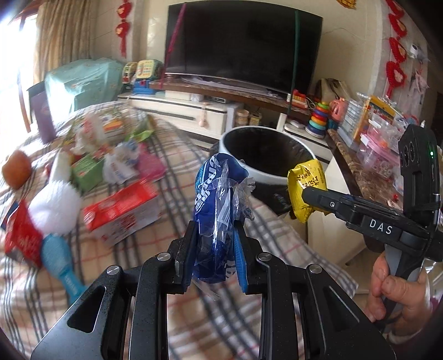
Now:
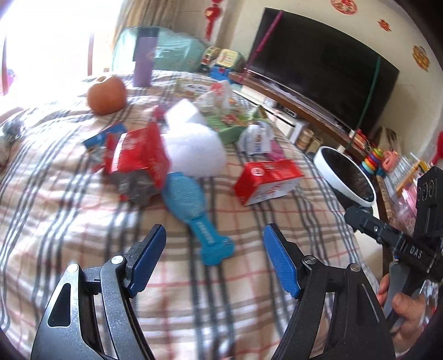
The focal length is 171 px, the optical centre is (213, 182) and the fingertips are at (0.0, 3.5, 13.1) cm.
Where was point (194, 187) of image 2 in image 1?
[57, 245]
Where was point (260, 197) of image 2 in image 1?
[120, 234]
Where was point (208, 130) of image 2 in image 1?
[61, 184]
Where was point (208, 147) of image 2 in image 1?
[61, 203]
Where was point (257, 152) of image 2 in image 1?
[125, 178]
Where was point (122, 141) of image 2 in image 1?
[7, 224]
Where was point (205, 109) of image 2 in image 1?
[81, 151]
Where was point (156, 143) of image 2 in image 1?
[23, 220]
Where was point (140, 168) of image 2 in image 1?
[13, 247]
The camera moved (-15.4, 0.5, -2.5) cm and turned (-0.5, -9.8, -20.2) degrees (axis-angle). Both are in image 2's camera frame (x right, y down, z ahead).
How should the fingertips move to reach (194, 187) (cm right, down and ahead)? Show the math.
Match in image 1: (57, 245)
Lens distortion: too large to triangulate
Depth by eye ≈ 18.4 cm
Right of the camera = (x − centre x) × depth / focal length = (194 − 213) × 18.4 / 171 = -2.0 cm
Down from the camera = (y − centre y) × depth / focal length = (187 − 182) × 18.4 / 171 = 0.5 cm
From the fingertips = (right, down, depth) − fingertips = (-2.0, 0.5, 18.4) − (0.0, 3.5, 13.1) = (-2.0, -3.0, 5.3) cm
Is that point where the fingertips would close? no
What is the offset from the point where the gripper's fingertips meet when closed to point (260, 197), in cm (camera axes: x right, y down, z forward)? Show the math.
Match in image 1: (120, 234)
Lens distortion: too large to triangulate
Depth by eye ≈ 20.4 cm
Right of the camera ≈ 5.8 cm
Down from the camera ≈ 1.9 cm
From the fingertips = (right, down, depth) − fingertips = (5.8, 1.9, 20.4) − (0.0, 3.5, 13.1) = (5.8, -1.6, 7.3) cm
Is that point where the fingertips would close? no
